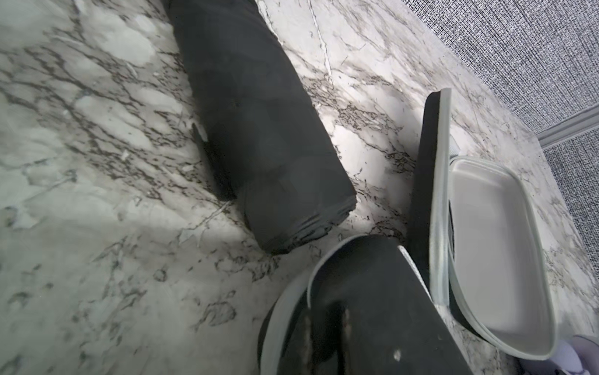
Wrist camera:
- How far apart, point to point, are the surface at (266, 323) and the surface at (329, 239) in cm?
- Roughly 5.1 centimetres
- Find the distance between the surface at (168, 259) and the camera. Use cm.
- Roughly 10.0 centimetres
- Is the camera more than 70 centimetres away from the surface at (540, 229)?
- No
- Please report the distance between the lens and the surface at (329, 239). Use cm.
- Roughly 13.9 centimetres
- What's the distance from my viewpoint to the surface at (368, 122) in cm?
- Roughly 19.7 centimetres
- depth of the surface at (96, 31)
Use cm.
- Roughly 11.4 centimetres
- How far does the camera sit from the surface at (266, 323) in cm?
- Roughly 10.9 centimetres
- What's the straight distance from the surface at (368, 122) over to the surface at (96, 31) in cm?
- Roughly 16.8 centimetres
